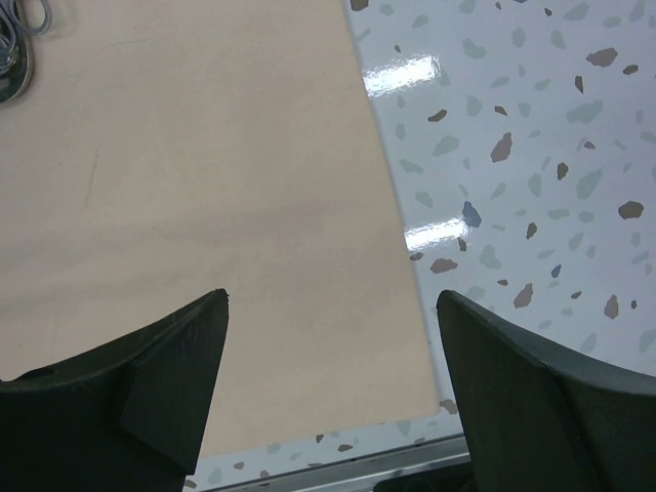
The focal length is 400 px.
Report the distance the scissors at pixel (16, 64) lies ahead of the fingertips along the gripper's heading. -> Roughly 7.3 inches.
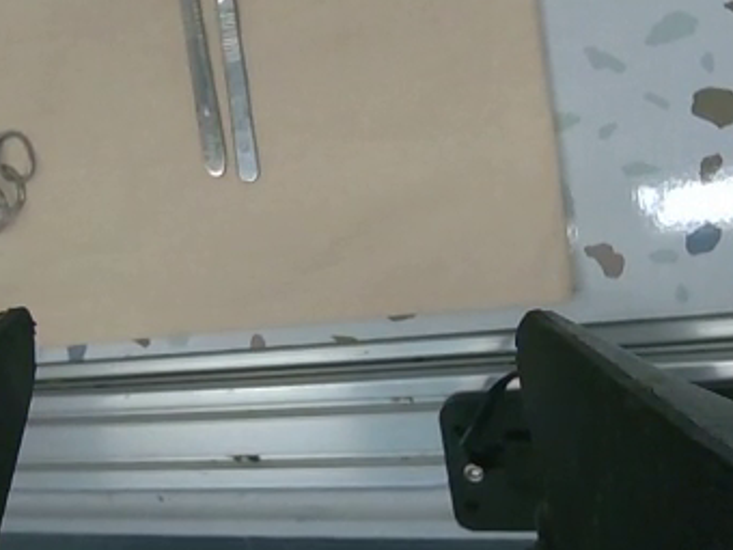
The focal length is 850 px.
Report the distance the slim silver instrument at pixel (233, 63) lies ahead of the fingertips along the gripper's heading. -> Roughly 9.7 inches.
